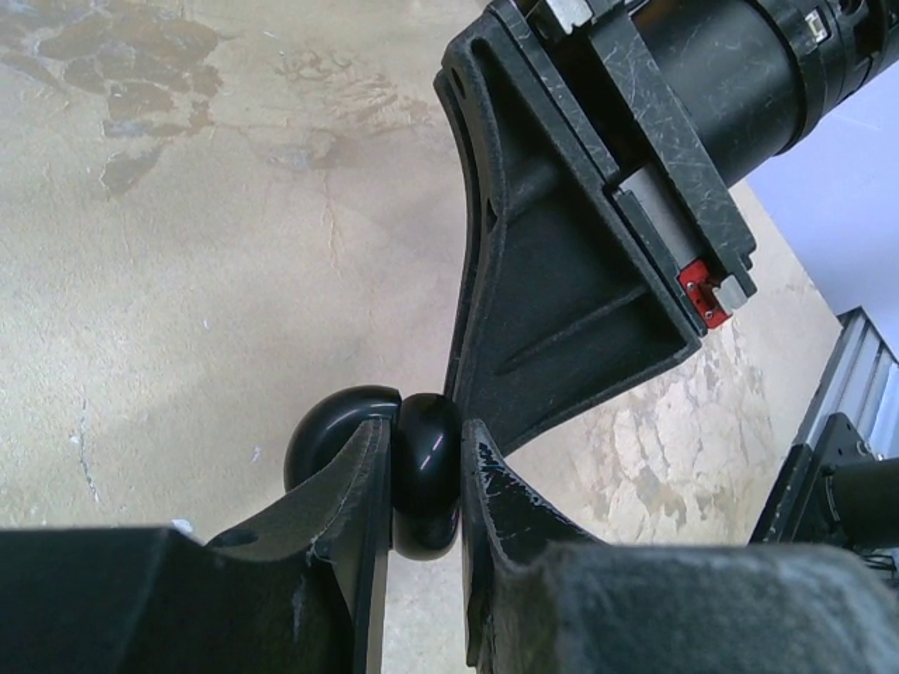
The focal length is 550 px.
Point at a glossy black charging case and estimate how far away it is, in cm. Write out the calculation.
Location: (337, 430)
Edge pixels: (285, 459), (390, 388)
Size in pixels = sqrt((390 - 285)^2 + (459 - 388)^2) = 127 px
Actual size: about 3.5 cm
Depth = focal length * actual size / size in pixels = 550 * 3.5 / 127 = 15.2 cm
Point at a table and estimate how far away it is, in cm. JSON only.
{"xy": [167, 282], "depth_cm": 22.6}
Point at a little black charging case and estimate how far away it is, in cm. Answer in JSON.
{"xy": [422, 421], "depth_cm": 13.5}
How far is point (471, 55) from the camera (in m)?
0.122
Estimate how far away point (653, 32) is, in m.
0.134
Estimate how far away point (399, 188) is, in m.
0.315
